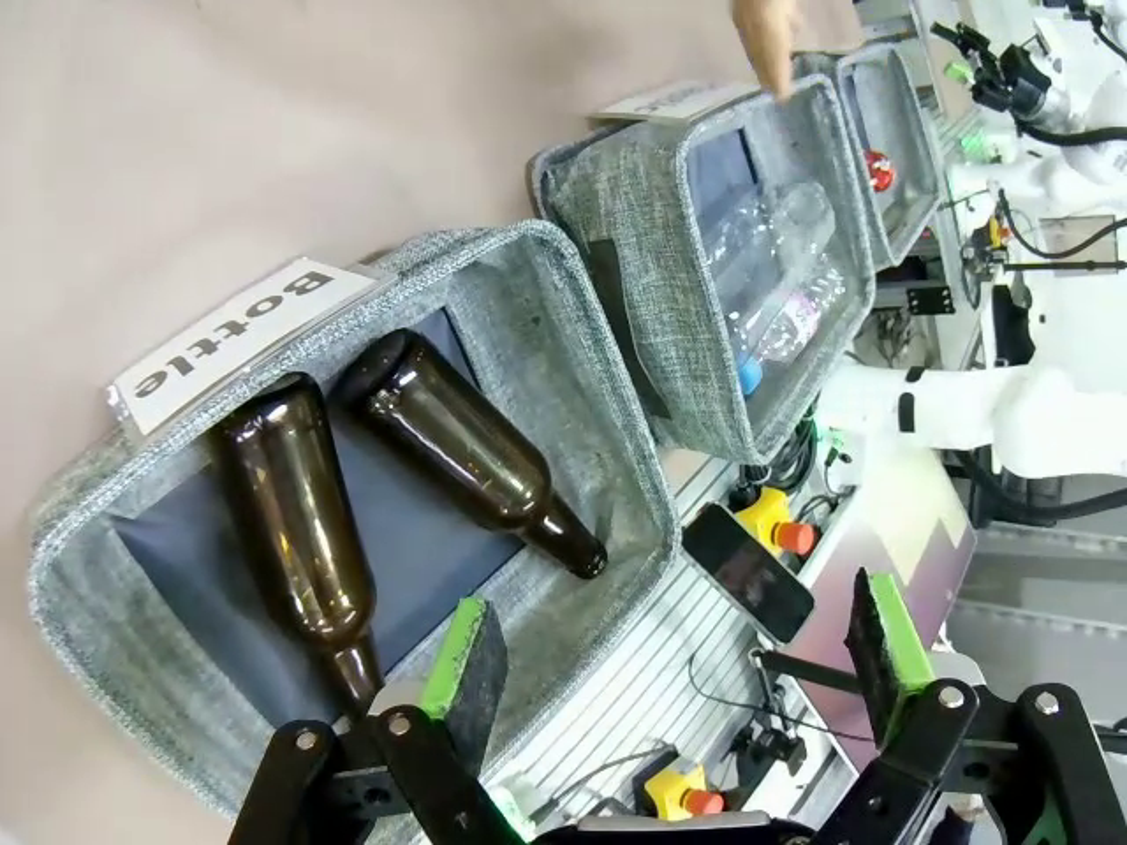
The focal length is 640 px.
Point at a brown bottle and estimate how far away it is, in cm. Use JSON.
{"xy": [400, 388], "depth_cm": 28.8}
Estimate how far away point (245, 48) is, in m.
0.255
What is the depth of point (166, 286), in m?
0.250
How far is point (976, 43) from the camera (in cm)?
63.5
